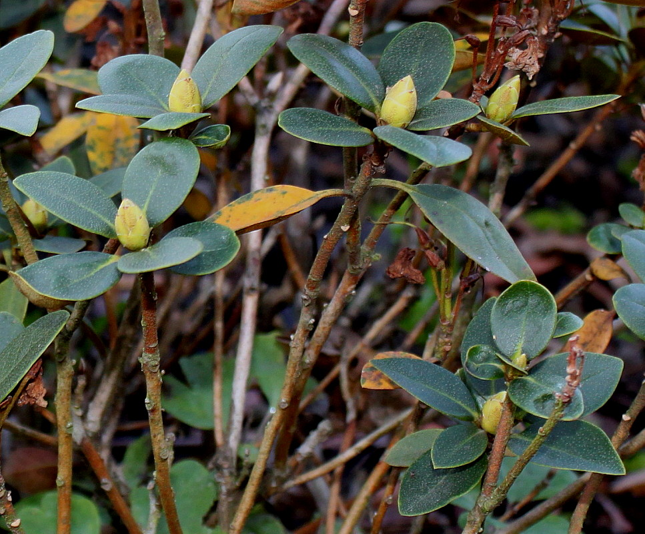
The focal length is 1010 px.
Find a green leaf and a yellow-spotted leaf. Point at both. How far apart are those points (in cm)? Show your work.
Green leaf: at (471, 230), depth ~ 39.1 cm
Yellow-spotted leaf: at (268, 207), depth ~ 40.0 cm
Offset in the image plane ~ 8.0 cm
Depth offset = 40.0 - 39.1 = 0.9 cm
Distance = sqrt(offset in the image plane**2 + depth offset**2) = sqrt(8.0**2 + 0.9**2) = 8.1 cm
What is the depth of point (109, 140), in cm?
53.1
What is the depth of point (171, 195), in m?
0.377
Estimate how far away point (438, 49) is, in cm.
39.9
